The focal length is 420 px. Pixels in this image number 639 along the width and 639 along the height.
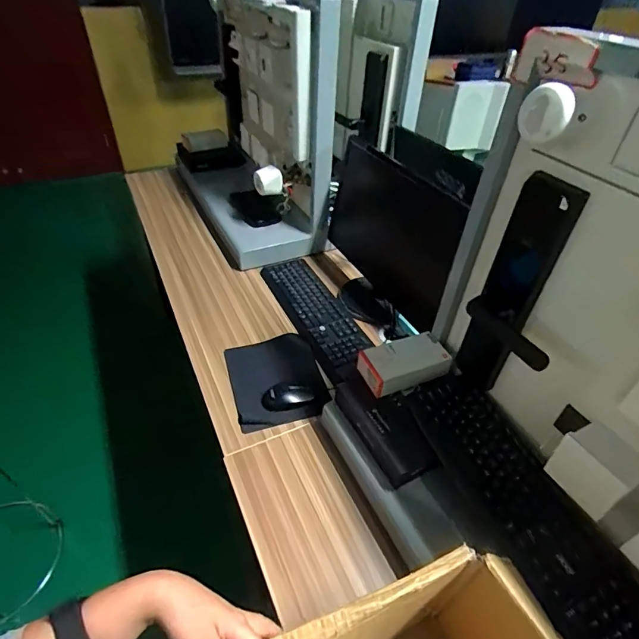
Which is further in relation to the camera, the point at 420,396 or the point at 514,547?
the point at 420,396

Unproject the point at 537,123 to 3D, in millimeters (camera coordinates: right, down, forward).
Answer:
(249, -224, 476)

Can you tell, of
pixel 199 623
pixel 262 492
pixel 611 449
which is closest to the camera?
pixel 199 623

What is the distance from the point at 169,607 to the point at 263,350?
0.629 m

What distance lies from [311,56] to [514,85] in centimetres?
65.2

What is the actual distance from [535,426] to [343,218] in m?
0.877

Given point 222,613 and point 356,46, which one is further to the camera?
point 356,46

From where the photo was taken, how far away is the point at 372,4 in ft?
4.116

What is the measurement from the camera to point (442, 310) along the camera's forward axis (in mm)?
786

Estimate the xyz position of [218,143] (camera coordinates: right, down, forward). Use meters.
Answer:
(-0.405, -0.705, 1.662)

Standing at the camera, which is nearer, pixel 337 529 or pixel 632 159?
pixel 632 159

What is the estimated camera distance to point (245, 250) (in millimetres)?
1229

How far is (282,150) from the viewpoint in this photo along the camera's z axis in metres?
1.304

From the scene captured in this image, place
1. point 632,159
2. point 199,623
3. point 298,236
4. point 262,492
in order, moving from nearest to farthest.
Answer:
point 199,623 → point 632,159 → point 262,492 → point 298,236

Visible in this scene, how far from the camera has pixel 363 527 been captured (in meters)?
0.764

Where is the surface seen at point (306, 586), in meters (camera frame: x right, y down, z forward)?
(-0.022, 0.468, 0.729)

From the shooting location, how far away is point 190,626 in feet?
1.245

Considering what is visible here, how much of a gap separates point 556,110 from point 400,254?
0.853m

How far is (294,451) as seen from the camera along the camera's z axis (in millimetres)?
821

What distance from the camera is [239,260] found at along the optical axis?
4.081 ft

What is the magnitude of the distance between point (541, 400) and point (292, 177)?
0.908 m

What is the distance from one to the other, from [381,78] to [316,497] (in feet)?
3.723

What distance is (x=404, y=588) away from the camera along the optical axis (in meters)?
0.432
